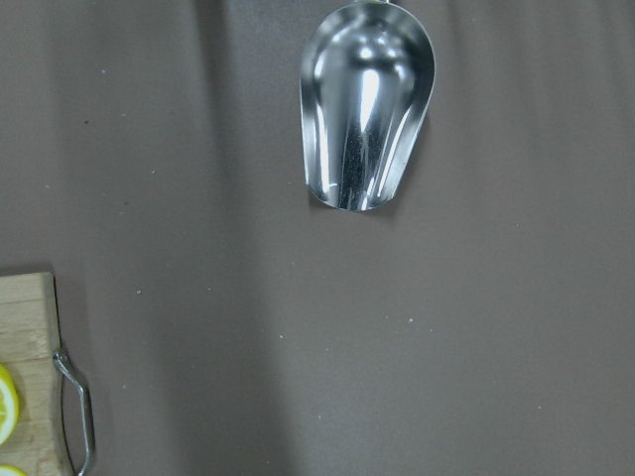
<question>How far is pixel (390, 426) from where the picture was taken (cm)? Roughly is fine.</question>
<answer>Close to 36 cm.</answer>
<question>How far does the metal scoop near (367, 110) lie from the point of view of this shot (cm)? Roughly is fine.</question>
<answer>It's 34 cm away.</answer>
<question>Estimate the distance between the camera and pixel (344, 65). Give it in cm. Roughly is fine.</question>
<answer>The camera is 34 cm from pixel (344, 65).</answer>
